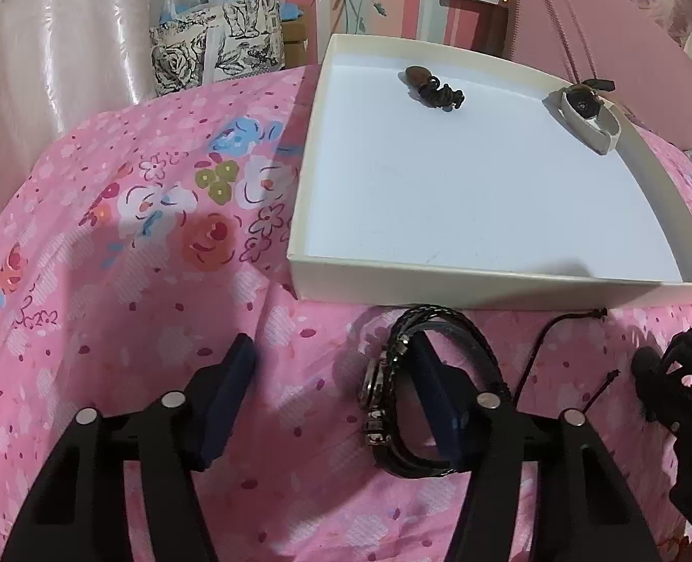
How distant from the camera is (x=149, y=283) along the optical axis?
111 mm

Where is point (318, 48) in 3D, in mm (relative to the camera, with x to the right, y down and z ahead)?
(-68, -654, 708)

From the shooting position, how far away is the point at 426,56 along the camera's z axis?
0.224m

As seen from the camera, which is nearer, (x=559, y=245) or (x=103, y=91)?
(x=559, y=245)

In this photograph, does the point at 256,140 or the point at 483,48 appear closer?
the point at 256,140

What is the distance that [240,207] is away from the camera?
0.483 ft

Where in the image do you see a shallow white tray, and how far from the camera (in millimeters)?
(483, 284), 111 millimeters

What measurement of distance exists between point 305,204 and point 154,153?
12.9cm

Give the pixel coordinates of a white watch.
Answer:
(587, 116)

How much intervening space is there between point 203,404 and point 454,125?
225mm

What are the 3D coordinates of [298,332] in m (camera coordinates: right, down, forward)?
(-0.018, 0.021, 0.123)

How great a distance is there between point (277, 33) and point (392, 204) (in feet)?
1.490

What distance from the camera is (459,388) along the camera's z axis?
0.274ft

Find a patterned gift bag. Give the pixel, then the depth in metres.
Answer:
(218,45), 0.324 metres

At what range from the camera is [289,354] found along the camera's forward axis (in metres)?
0.118

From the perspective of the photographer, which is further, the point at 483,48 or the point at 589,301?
the point at 483,48

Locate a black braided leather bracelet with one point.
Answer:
[455, 335]

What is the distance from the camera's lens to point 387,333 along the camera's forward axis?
126mm

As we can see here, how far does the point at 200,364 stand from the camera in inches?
4.39

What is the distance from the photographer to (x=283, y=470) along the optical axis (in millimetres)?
96

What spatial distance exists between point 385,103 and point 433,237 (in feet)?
0.408
